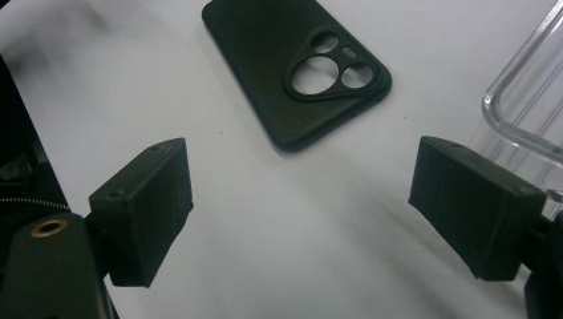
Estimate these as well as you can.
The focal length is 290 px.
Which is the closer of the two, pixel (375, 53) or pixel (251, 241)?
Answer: Pixel (251, 241).
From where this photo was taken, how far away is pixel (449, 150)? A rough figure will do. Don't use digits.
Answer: Nine centimetres.
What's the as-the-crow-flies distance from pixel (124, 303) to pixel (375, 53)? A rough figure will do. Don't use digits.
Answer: Twenty-one centimetres.
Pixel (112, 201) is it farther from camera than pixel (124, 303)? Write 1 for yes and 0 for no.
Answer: 0
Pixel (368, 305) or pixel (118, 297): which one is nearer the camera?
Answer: Pixel (368, 305).
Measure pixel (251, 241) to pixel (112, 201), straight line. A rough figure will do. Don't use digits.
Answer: Ten centimetres.
